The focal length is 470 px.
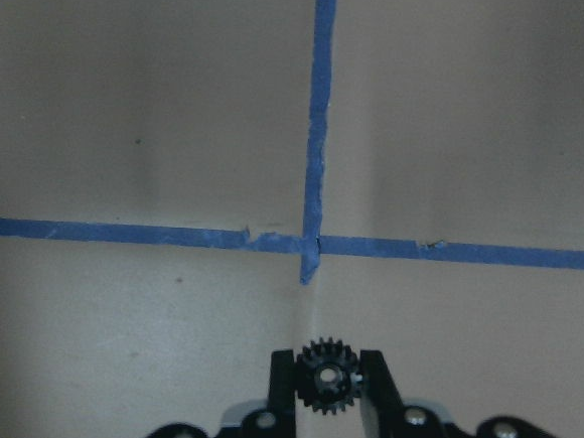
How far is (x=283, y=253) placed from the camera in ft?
0.826

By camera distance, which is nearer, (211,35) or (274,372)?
(274,372)

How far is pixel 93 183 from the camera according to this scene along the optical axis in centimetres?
25.0

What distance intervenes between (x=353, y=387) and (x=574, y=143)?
174mm

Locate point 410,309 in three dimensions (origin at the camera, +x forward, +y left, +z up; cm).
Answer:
(25.4, -6.4, -4.9)

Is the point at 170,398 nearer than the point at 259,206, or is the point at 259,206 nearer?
the point at 259,206

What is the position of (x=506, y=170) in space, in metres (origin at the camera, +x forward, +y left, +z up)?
(0.238, -0.110, 0.025)

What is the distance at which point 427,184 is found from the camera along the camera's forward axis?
24.2 cm

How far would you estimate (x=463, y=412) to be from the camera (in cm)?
26.3

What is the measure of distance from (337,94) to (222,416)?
0.626ft

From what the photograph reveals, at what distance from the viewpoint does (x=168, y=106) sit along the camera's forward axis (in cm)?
24.1

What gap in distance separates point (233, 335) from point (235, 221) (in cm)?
6.5

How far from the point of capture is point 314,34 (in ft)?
0.758

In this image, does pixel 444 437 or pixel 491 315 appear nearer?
pixel 444 437

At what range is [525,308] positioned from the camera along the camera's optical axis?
25.1 centimetres

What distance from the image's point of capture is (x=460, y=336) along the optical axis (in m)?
0.255

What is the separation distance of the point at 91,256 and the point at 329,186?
136 mm

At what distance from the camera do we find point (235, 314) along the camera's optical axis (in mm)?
259

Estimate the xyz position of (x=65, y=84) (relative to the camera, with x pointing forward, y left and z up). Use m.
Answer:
(0.241, 0.117, 0.070)

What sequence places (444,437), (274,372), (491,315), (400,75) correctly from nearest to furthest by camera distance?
(444,437)
(274,372)
(400,75)
(491,315)

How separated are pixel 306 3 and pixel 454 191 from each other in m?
0.120

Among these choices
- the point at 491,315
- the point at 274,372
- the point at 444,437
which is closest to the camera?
the point at 444,437

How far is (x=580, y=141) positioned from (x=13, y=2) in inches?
11.64
